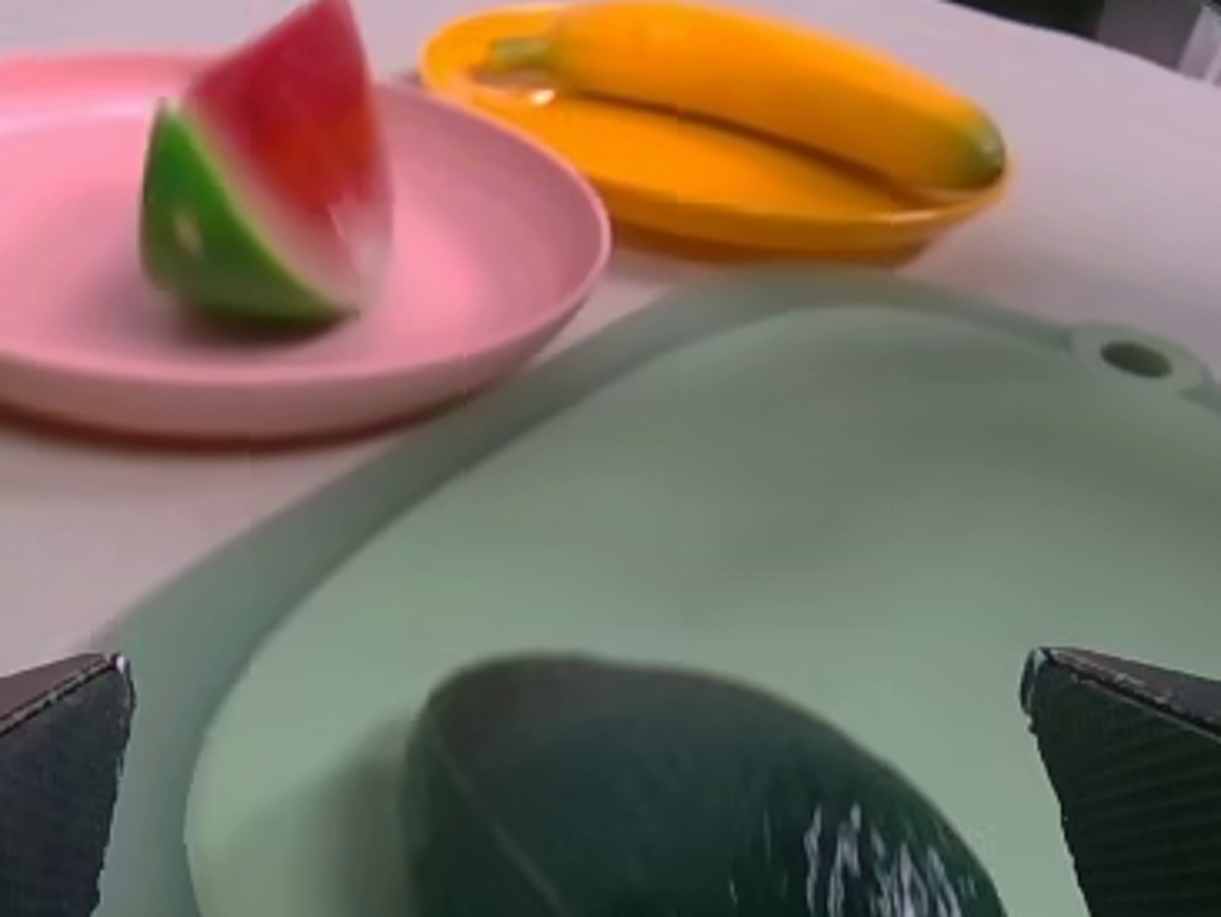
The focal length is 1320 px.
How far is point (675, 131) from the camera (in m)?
0.440
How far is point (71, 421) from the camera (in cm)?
25.2
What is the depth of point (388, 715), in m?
0.195
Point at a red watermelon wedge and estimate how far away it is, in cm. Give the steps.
Position in the image: (268, 175)
Endpoints: (265, 35), (265, 318)
Size in the image = 318 - 35 = 283 px
Actual size ~ 6.0 cm
Depth = focal length * actual size / size in the image = 1320 * 6.0 / 283 = 28.0 cm
